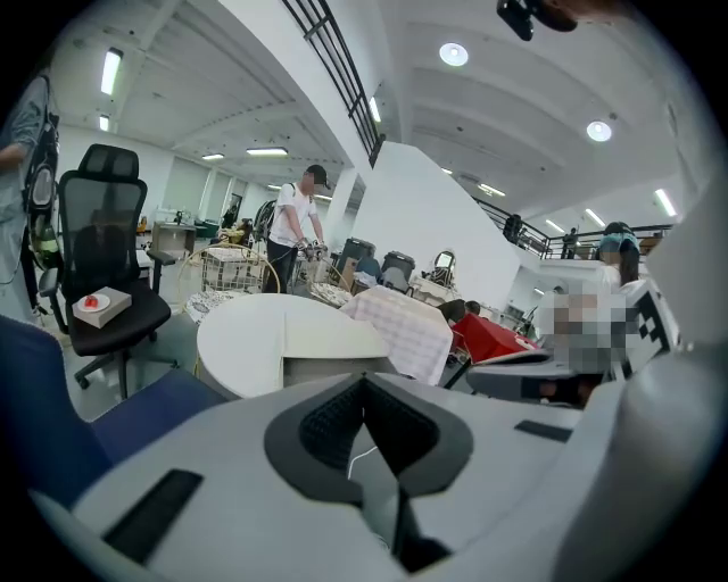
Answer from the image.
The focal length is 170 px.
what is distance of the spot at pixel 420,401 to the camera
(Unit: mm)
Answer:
Roughly 68mm.
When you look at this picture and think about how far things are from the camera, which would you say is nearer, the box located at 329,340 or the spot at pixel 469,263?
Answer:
The box located at 329,340 is nearer the lens.
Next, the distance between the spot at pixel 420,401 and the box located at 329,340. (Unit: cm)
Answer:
~31.2cm
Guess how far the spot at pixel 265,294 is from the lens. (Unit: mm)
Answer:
About 602mm.
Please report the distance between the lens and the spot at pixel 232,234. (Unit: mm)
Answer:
Depth: 2794mm.
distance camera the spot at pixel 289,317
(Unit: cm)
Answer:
About 38.0cm from the camera.
